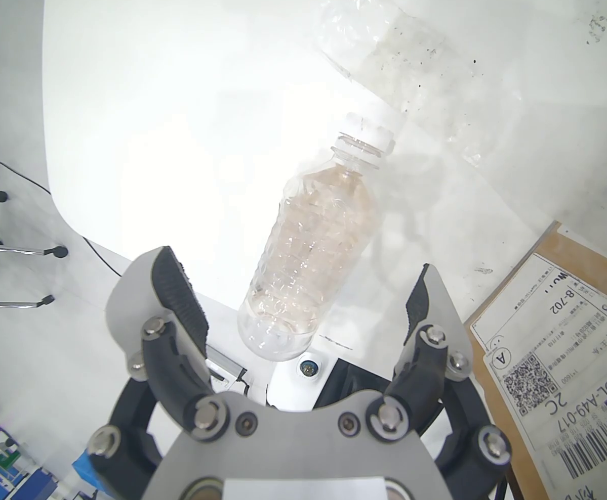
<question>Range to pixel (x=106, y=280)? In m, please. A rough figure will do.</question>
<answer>1.21</answer>
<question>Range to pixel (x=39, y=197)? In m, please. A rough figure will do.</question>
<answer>1.11</answer>
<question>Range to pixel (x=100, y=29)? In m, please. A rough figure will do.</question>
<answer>0.17</answer>
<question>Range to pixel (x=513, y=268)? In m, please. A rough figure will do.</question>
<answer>0.18</answer>
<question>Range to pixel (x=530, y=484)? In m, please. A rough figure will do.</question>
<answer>0.10</answer>
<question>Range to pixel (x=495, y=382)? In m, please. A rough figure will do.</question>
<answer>0.15</answer>
